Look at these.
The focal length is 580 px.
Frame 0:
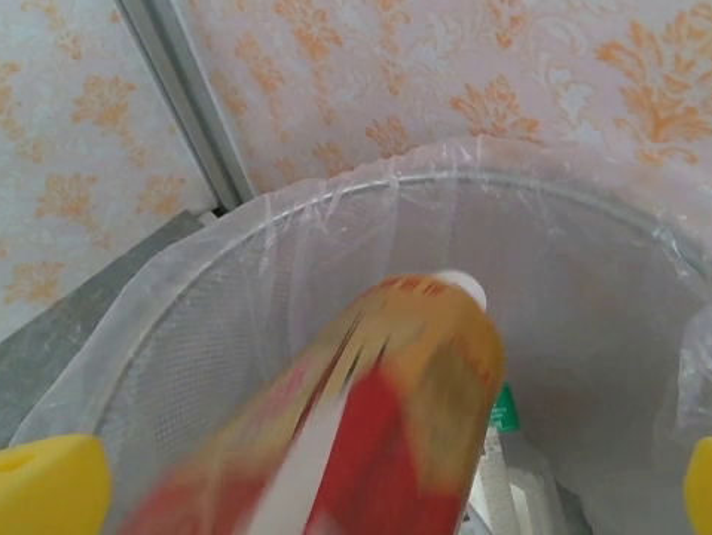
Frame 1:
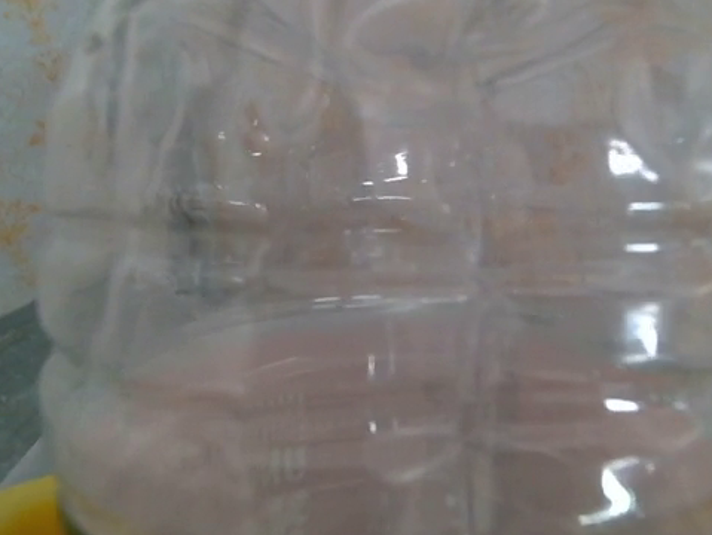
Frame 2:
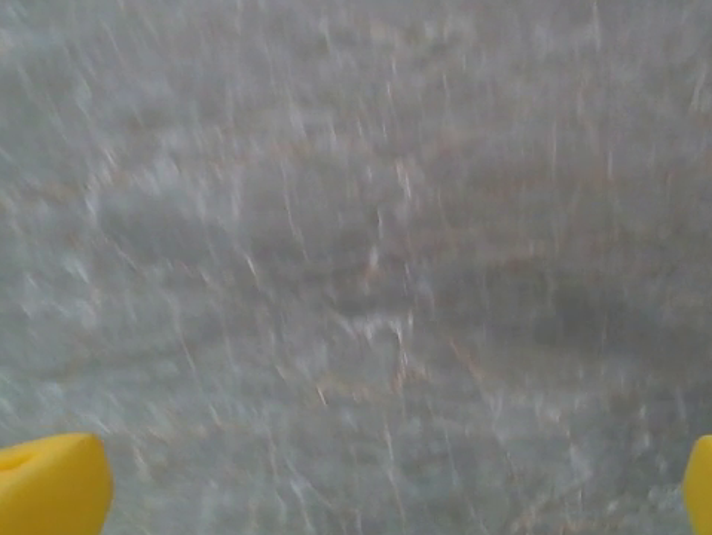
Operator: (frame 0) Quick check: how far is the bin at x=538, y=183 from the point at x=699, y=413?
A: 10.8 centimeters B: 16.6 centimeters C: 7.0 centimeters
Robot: A
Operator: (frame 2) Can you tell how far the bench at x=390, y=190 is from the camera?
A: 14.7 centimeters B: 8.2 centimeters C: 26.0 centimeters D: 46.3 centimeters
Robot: C
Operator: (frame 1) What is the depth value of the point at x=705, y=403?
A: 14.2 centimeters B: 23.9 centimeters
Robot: A
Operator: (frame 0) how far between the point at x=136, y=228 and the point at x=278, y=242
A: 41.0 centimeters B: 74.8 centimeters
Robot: A
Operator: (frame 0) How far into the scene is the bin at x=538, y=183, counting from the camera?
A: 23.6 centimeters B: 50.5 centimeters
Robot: A
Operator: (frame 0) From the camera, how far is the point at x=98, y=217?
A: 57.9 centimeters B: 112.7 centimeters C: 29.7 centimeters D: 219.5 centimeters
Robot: A
